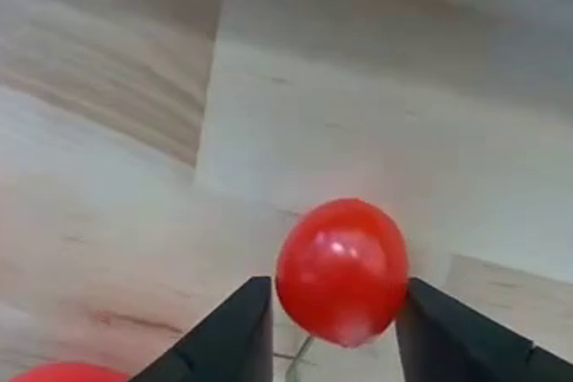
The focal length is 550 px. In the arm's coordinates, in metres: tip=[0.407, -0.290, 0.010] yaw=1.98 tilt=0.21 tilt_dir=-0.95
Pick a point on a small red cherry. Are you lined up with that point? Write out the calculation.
Small red cherry: at (339, 272)
Where the gripper would land: (347, 299)
Error right in the image ≈ -0.001 m
Error up in the image ≈ 0.010 m
Image right, in the arm's axes = (cos(yaw), sin(yaw)) = (cos(1.98), sin(1.98)) = (-0.398, 0.917)
Image up, in the arm's axes = (-sin(yaw), cos(yaw)) = (-0.917, -0.398)
Move = error right × image right + error up × image up = -0.001 × (-0.398, 0.917) + 0.010 × (-0.917, -0.398) = (-0.009, -0.005) m
Goal = tip + move = (0.407, -0.290) + (-0.009, -0.005) = (0.398, -0.295) m
Distance to move = √((-0.009)² + (-0.005)²) = 0.010 m
Lined up (within 0.02 m)? 0.010 < 0.02, so yes
